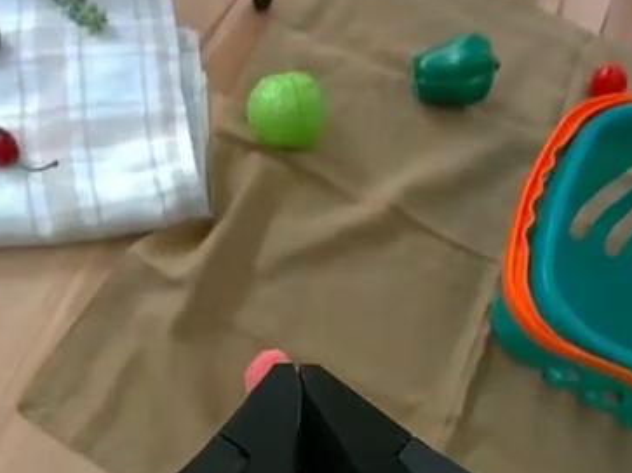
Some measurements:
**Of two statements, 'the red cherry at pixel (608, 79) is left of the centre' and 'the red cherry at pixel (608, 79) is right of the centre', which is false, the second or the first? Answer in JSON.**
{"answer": "the first"}

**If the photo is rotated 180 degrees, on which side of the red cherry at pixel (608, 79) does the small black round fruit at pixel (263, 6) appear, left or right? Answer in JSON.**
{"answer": "right"}

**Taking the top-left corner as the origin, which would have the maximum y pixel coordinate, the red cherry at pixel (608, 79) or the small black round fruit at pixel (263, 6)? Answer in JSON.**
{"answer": "the red cherry"}

